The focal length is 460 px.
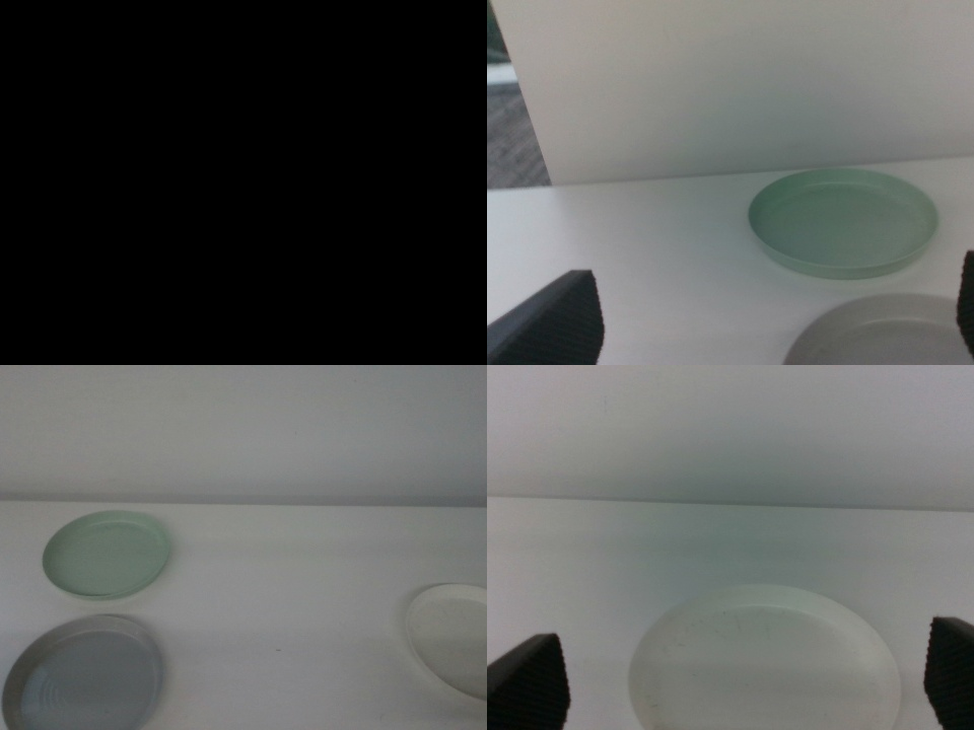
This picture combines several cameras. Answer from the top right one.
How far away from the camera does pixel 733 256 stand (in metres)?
0.438

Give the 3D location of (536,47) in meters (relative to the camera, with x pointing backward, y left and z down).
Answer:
(-0.564, 0.230, -0.160)

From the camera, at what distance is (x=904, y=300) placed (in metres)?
0.363

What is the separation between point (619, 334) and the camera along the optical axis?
1.187ft

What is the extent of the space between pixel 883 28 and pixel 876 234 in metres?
0.259

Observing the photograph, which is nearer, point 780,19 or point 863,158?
point 780,19

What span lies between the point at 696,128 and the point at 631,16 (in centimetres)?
15.5

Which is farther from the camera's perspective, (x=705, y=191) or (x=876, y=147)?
(x=876, y=147)

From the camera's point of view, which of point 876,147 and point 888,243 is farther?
point 876,147

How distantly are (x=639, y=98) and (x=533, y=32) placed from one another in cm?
13.9

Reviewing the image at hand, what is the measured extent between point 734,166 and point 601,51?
0.731 feet

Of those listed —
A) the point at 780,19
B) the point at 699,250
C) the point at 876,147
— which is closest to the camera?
the point at 699,250

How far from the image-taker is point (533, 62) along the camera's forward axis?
57.2 centimetres

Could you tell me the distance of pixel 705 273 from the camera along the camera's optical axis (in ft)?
1.377

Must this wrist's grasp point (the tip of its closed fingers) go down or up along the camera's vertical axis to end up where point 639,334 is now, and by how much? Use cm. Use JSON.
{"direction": "down", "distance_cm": 8.6}

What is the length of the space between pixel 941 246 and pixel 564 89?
47.2 centimetres

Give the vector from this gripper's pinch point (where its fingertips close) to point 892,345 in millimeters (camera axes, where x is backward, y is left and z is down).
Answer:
(-208, -105, 87)

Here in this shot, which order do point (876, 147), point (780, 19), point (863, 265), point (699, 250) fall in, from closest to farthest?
1. point (863, 265)
2. point (699, 250)
3. point (780, 19)
4. point (876, 147)

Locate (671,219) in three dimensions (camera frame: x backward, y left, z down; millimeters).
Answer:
(-508, 65, 41)

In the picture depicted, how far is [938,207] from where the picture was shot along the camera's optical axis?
0.489 metres

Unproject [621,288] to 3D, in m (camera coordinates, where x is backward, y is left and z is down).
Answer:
(-0.410, 0.095, 0.093)

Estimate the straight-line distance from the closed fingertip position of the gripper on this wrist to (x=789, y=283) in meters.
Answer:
0.288

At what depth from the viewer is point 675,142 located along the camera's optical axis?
2.042 feet

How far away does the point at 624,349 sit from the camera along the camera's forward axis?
0.349 m

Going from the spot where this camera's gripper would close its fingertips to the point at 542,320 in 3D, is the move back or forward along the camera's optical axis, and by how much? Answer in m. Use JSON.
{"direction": "back", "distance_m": 0.024}

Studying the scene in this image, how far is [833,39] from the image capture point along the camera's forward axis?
21.83 inches

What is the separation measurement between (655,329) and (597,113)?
0.332 metres
